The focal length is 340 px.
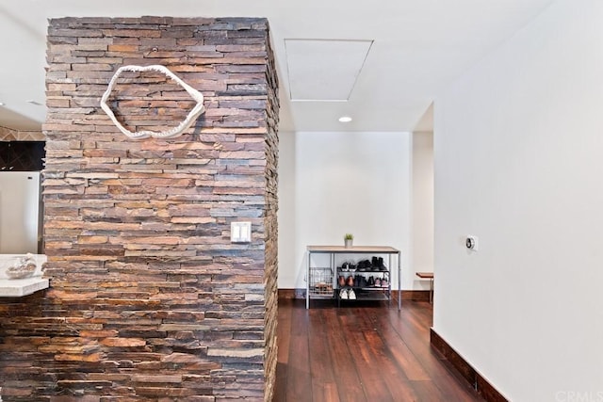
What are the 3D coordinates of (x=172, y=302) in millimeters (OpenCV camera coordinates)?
(-709, 561, 1867)

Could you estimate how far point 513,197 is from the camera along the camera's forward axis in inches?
78.8

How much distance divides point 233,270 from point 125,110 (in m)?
1.08

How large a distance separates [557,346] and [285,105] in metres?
2.88

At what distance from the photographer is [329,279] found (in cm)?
460

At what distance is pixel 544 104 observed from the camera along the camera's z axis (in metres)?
1.76

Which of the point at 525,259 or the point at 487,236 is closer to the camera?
the point at 525,259

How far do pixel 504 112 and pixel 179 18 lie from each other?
6.59ft

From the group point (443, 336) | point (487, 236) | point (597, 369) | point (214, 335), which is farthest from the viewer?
point (443, 336)

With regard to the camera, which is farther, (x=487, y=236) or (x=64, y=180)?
(x=487, y=236)

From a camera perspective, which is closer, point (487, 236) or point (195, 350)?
point (195, 350)

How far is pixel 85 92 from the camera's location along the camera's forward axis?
6.23 feet

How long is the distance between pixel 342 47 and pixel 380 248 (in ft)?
9.55

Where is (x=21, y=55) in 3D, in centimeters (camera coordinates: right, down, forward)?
(-198, -103, 239)

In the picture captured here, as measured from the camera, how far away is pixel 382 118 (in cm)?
400

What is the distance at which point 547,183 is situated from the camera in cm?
174

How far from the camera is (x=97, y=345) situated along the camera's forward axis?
187cm

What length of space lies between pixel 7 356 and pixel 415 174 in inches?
175

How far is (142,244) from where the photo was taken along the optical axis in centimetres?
188

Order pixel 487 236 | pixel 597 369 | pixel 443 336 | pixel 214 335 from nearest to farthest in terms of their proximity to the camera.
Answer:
pixel 597 369 < pixel 214 335 < pixel 487 236 < pixel 443 336

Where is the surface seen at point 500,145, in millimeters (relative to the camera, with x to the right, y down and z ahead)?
(1257, -351, 2135)

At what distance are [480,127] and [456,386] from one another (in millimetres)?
1832

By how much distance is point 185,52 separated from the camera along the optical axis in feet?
6.22
